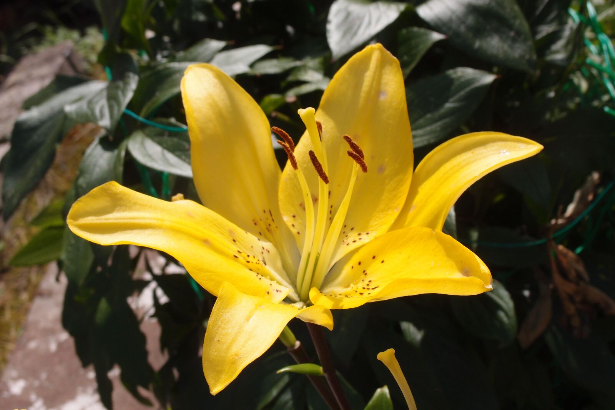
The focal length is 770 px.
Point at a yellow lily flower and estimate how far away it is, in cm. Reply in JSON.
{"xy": [304, 206], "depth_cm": 26.8}
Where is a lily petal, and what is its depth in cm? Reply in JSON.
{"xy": [182, 239], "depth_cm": 23.0}
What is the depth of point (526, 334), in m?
0.343
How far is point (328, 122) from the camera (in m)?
0.262
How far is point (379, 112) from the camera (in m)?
0.255
